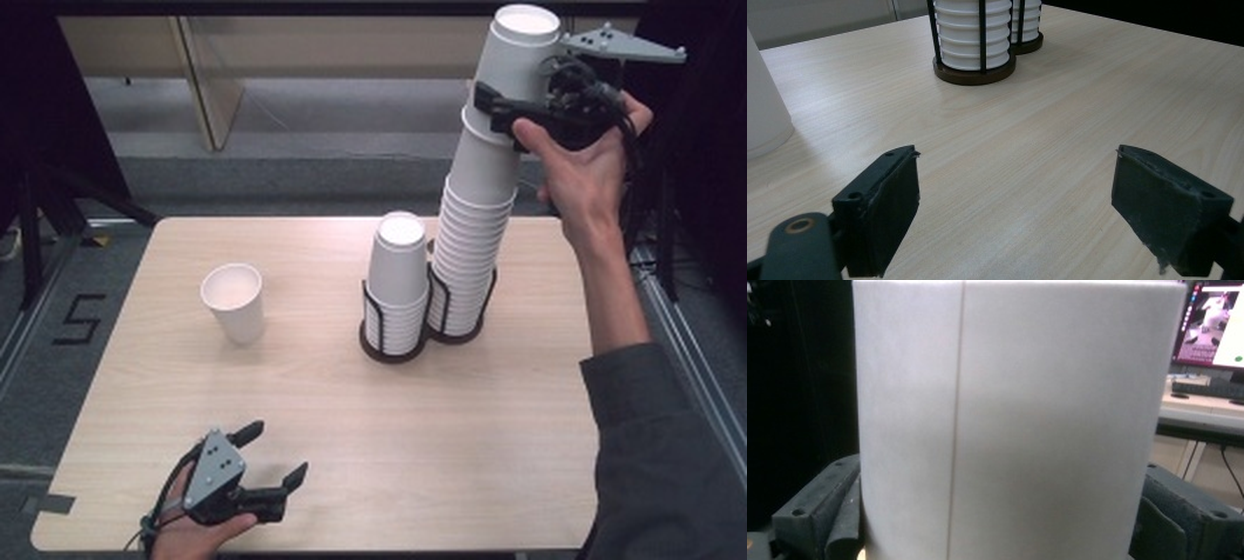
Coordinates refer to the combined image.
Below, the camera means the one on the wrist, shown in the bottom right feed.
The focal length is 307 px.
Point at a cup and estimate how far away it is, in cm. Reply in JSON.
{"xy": [1015, 449], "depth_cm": 5.0}
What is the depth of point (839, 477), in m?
0.081
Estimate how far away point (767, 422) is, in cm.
116.0
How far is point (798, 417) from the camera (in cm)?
128.3
